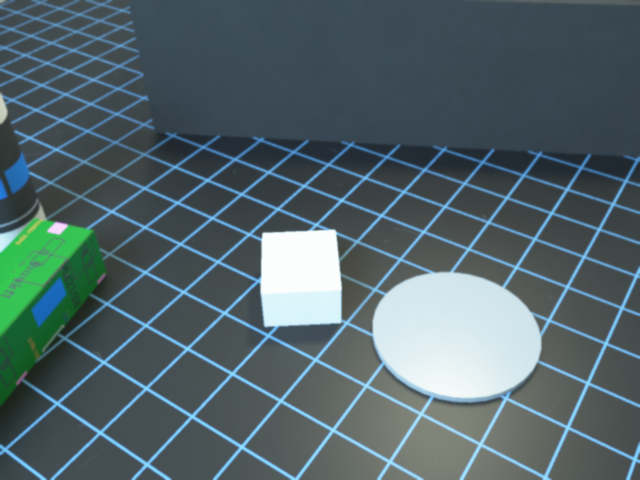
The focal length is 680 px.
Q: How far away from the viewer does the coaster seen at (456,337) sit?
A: 39.2 cm.
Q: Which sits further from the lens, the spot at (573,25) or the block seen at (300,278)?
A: The spot at (573,25).
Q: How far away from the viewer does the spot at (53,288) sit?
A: 39.1 cm.
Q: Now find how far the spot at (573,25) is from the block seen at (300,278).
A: 26.5 cm.
